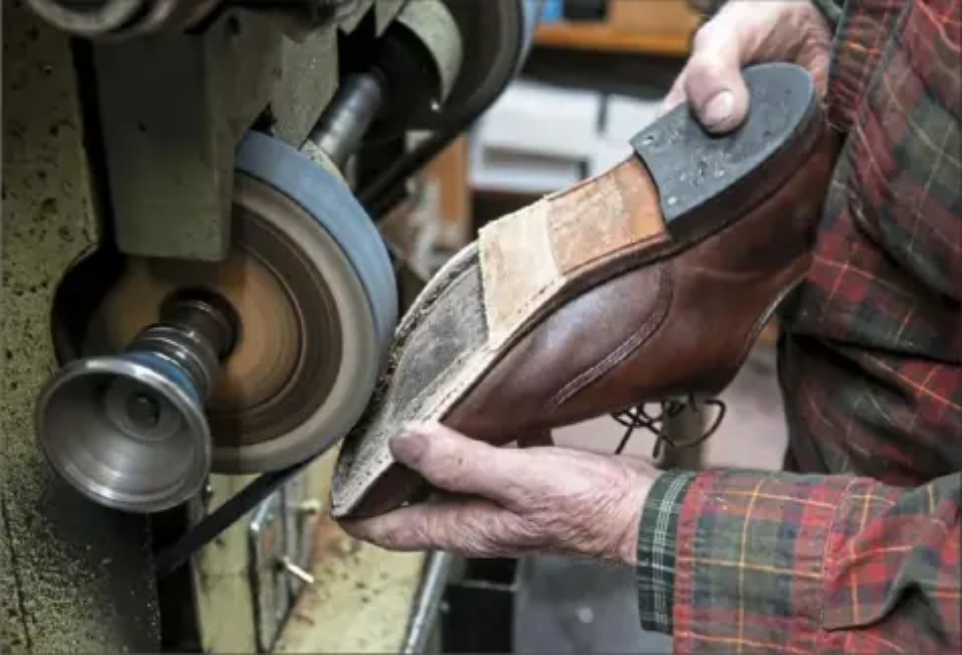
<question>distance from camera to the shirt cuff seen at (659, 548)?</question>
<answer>Estimated at 96.7 cm.</answer>
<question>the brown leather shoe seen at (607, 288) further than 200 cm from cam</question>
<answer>No</answer>
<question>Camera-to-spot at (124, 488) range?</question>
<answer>Maybe 91.7 cm.</answer>
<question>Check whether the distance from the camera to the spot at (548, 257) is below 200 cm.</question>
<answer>Yes</answer>
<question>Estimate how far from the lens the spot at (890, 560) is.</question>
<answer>It's 91.1 cm away.</answer>
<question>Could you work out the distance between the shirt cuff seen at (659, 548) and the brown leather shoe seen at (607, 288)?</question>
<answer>roughly 14.7 cm</answer>
